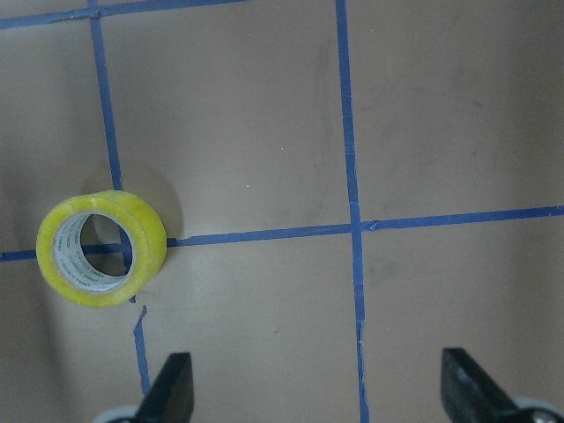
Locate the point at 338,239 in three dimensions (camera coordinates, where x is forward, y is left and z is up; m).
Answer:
(0.435, -0.058, -0.029)

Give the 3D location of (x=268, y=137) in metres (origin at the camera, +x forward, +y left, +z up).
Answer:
(0.421, 0.016, 0.076)

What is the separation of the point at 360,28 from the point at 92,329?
43.0 cm

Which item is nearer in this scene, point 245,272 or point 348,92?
point 348,92

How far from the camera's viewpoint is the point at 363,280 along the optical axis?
1.448 feet

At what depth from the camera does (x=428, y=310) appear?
445 mm

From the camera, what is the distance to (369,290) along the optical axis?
0.443 meters

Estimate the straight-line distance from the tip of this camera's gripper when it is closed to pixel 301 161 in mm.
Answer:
285

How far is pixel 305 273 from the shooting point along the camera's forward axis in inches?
17.41

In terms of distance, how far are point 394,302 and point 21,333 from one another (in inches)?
16.56

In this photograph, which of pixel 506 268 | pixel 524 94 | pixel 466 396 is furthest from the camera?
pixel 506 268

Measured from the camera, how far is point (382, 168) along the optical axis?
1.386 feet

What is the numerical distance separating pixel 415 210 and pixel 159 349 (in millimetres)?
321

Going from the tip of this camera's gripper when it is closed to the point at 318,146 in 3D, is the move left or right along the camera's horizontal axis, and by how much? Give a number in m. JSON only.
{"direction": "right", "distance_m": 0.024}

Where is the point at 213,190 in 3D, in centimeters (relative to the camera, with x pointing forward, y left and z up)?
(43.1, 7.4, 2.2)

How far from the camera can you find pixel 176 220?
1.438 feet

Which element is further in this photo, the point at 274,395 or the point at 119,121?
the point at 274,395

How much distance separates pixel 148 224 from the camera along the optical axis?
403mm

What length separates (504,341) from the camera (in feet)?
1.470

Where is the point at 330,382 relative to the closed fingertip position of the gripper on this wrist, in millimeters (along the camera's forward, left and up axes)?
(301, -41, -135)

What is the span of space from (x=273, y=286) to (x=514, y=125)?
0.298 m

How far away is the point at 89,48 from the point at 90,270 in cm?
23.0

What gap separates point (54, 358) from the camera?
1.532 feet

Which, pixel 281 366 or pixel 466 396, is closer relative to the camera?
pixel 466 396

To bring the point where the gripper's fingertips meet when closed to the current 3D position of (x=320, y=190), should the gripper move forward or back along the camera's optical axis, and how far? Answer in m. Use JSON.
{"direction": "forward", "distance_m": 0.268}

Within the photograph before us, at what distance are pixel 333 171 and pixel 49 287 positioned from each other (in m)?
0.339

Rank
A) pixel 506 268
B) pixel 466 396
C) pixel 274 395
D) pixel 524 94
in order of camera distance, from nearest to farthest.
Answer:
1. pixel 466 396
2. pixel 524 94
3. pixel 506 268
4. pixel 274 395
